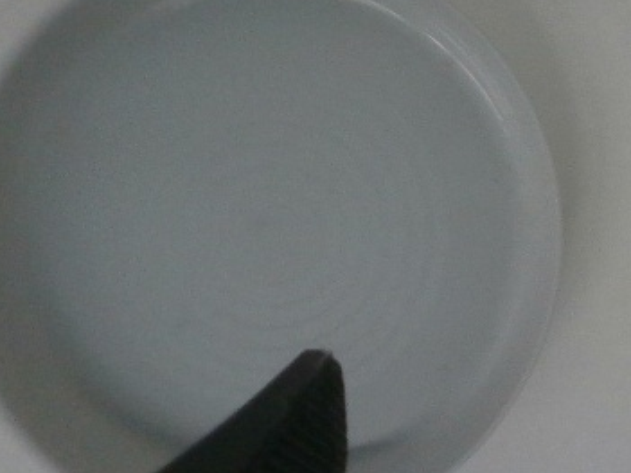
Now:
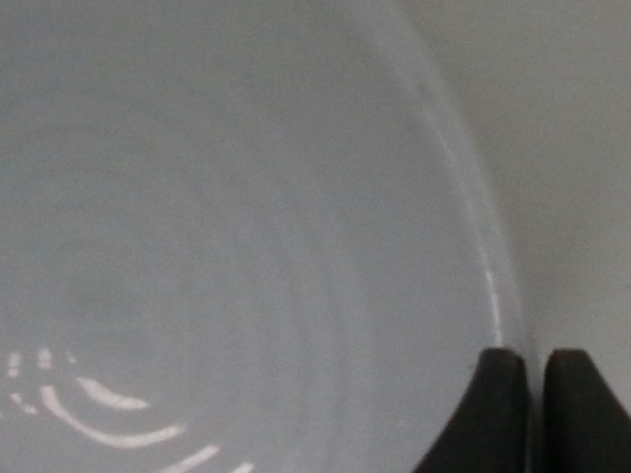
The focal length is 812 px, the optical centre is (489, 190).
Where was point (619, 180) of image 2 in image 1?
[543, 91]
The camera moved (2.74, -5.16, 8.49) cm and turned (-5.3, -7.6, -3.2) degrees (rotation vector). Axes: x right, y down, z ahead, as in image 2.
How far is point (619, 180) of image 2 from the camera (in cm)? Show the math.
Same point in image 1: (543, 91)
Lens distortion: small
With the camera's turn undone = (543, 91) rotated by (5.3, 7.6, 3.2) degrees = (662, 17)
Parallax in y = 17 − 180 = -163 px
Pixels from centre = 17 − 190 = -173 px
Depth = (focal length × move down − pixels from centre × move ahead) ÷ parallax = (812 × (-5.16) − (-173) × 8.49) ÷ (-163) = (-4189.92 − (-1468.77)) ÷ (-163) = -2721.15 ÷ (-163) = 16.7 cm
